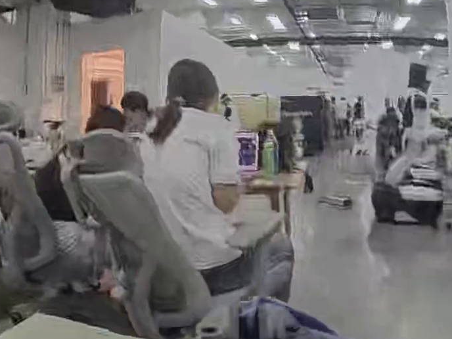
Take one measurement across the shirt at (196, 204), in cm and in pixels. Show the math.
True span ≈ 53.7 cm
Endpoints: (182, 109), (206, 269)
Span in pixels = √((206 − 182)² + (269 − 109)²) = 162 px
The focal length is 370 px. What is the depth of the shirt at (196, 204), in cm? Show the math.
Depth = focal length × true span ÷ span in pixels = 370 × 53.7 ÷ 162 = 122.6 cm
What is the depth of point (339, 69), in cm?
739.6
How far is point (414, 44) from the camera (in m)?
6.778
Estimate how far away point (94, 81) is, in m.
7.068
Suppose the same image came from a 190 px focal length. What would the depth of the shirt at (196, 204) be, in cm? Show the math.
Depth = focal length × true span ÷ span in pixels = 190 × 53.7 ÷ 162 = 63.0 cm
